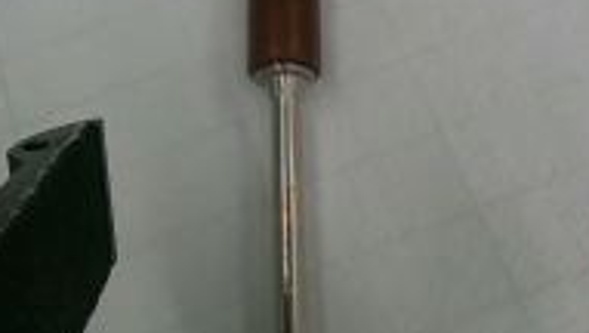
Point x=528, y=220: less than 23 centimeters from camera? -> Yes
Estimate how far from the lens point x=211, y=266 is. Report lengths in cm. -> I'd say 15.0 centimeters.
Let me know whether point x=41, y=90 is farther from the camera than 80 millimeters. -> Yes
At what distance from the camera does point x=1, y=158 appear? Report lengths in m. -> Roughly 0.164 meters from the viewpoint.
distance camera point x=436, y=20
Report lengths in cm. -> Roughly 16.3 centimeters from the viewpoint.
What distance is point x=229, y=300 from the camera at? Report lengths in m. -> The camera is 0.148 meters from point x=229, y=300.
